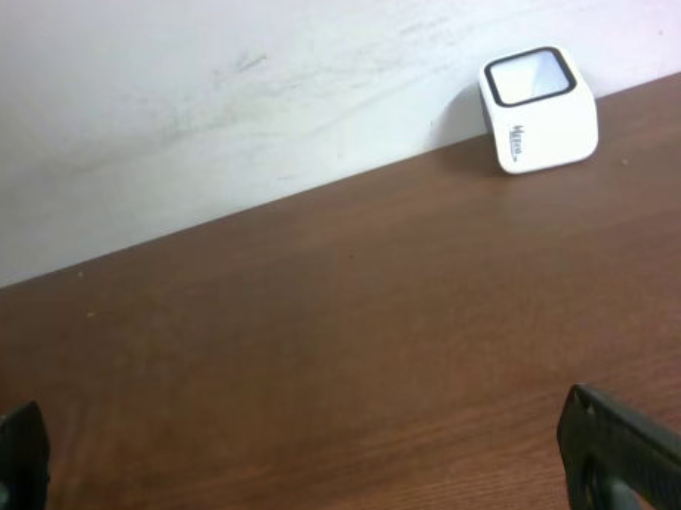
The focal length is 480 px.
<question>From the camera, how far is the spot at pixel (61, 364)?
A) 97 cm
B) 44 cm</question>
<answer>B) 44 cm</answer>
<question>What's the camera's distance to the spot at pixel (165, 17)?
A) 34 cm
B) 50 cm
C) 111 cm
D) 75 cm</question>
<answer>B) 50 cm</answer>
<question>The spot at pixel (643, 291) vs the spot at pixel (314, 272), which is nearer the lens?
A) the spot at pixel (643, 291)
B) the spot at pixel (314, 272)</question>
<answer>A) the spot at pixel (643, 291)</answer>
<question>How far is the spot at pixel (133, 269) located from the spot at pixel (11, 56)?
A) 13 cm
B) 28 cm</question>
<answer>B) 28 cm</answer>
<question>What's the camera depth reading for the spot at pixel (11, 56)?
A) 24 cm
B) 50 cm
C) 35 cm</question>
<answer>B) 50 cm</answer>
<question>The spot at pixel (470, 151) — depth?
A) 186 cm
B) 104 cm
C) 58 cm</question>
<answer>C) 58 cm</answer>
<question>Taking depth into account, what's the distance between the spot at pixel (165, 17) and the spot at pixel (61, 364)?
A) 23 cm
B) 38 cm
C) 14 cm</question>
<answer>B) 38 cm</answer>
